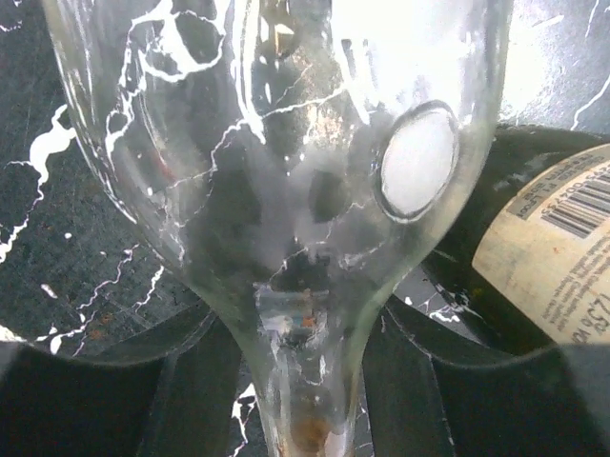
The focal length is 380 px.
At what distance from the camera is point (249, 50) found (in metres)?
0.06

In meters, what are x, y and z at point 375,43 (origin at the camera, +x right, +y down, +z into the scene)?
(0.012, -0.032, 0.062)

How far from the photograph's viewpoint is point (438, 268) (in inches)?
4.54

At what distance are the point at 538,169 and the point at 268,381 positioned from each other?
0.09 metres

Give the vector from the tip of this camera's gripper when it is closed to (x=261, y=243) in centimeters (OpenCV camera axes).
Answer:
(-0.7, -1.8, -7.5)

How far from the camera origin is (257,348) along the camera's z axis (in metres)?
0.09

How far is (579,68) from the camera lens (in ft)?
0.45

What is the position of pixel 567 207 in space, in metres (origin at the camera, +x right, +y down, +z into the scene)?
(0.058, -0.006, 0.081)

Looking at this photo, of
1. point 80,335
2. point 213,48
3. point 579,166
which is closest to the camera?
point 213,48

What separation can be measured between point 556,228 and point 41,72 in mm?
155

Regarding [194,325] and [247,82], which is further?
[194,325]

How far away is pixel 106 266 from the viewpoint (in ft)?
0.48

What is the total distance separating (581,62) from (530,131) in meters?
0.05

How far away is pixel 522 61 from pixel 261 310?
0.423 feet

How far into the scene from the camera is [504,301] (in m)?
0.09

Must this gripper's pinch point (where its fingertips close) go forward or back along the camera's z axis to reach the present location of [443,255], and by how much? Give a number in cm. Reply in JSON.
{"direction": "back", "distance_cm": 3.8}

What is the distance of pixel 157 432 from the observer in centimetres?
6.1

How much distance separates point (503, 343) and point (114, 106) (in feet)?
0.33

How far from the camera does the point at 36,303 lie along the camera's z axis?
0.489 feet

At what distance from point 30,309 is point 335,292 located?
0.14m

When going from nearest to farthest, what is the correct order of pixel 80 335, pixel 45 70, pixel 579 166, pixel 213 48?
1. pixel 213 48
2. pixel 579 166
3. pixel 45 70
4. pixel 80 335

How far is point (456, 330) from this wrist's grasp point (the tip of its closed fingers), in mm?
80

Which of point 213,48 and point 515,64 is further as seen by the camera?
point 515,64

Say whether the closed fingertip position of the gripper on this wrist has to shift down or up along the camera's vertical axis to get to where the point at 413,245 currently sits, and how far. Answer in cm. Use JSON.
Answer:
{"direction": "up", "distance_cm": 1.7}

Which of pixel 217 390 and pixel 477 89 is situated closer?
pixel 477 89

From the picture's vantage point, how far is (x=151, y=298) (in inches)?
6.02

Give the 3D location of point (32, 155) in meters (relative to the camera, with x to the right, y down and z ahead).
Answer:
(-0.095, -0.027, 0.129)
